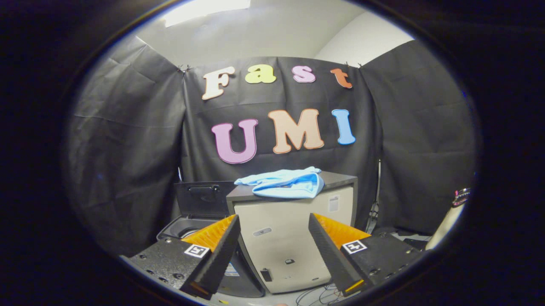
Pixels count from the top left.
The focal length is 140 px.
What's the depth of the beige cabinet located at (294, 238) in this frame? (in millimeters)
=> About 344 mm.
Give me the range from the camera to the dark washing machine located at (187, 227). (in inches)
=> About 20.1 in.
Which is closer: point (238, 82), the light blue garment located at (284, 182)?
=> The light blue garment located at (284, 182).
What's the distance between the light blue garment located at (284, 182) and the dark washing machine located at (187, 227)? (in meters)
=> About 0.586 m.
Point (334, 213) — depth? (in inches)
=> About 14.2 in.
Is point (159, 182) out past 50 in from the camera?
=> No.
